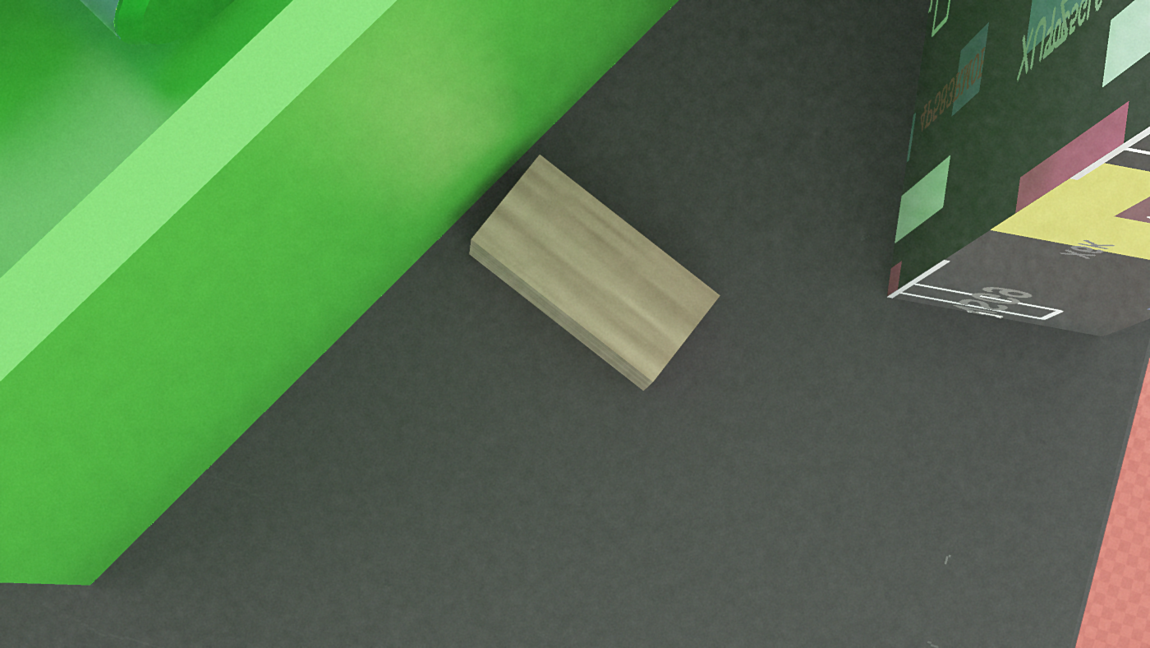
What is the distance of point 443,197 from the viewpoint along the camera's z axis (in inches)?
17.33

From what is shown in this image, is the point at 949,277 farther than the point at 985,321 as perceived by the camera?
No

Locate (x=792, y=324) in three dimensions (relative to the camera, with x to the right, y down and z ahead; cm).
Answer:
(5.7, 0.0, 49.0)

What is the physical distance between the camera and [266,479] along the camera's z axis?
1.553 ft

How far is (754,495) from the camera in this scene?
48.2 cm

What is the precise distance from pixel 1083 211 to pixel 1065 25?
0.122 feet

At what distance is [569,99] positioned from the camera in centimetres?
48.1

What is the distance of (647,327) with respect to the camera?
18.33 inches

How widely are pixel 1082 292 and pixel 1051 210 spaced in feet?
0.248

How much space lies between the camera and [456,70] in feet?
1.109

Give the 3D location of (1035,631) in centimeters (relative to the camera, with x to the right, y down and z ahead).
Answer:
(11.9, 7.9, 48.3)

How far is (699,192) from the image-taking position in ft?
1.617

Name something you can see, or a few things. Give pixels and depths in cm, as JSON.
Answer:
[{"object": "block", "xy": [591, 272], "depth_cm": 46.6}]

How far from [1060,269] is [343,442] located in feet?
0.595

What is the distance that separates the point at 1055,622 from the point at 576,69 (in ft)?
0.619

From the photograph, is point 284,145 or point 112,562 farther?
point 112,562

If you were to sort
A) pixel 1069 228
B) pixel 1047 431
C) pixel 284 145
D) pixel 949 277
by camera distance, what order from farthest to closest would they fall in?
pixel 1047 431
pixel 949 277
pixel 1069 228
pixel 284 145

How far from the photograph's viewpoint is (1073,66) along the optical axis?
363mm
